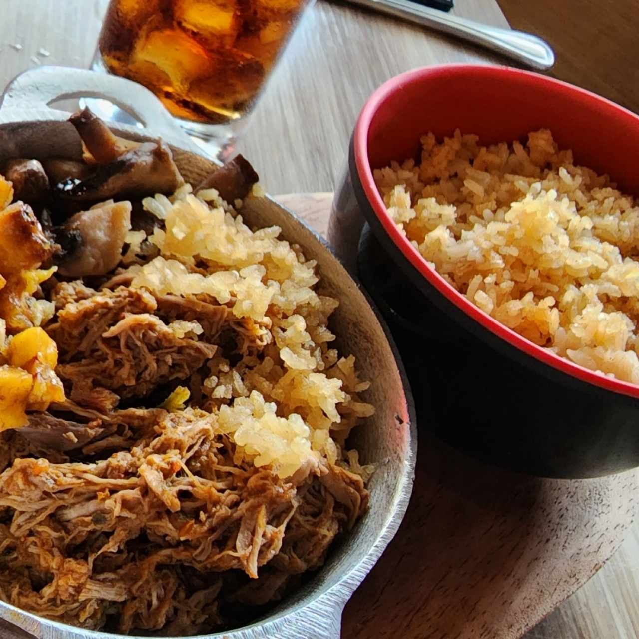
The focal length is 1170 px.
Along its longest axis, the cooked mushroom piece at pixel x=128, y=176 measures 4.1cm.
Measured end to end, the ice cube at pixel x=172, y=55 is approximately 3.3cm.
